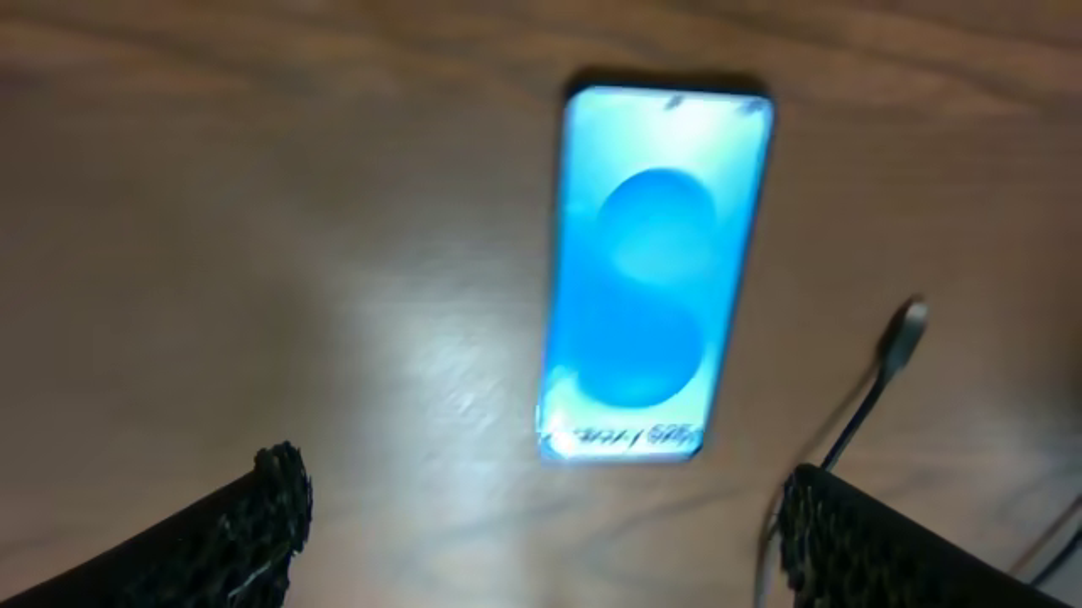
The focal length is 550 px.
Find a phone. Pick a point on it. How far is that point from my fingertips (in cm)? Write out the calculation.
Where the fingertips would meet: at (539, 499), depth ≈ 9.5 cm
Phone: at (663, 149), depth ≈ 19.3 cm
Ahead = object depth − fingertip depth = 19.3 − 9.5 = 9.8 cm
Right of the fingertips ≈ 4.3 cm
Down from the fingertips ≈ -8.9 cm
Straight-line distance = √(ahead² + right² + down²) = √(9.8² + 4.3² + (-8.9)²) = 13.9 cm
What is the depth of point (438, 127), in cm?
19.0
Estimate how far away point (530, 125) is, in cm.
19.3
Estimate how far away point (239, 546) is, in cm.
7.8
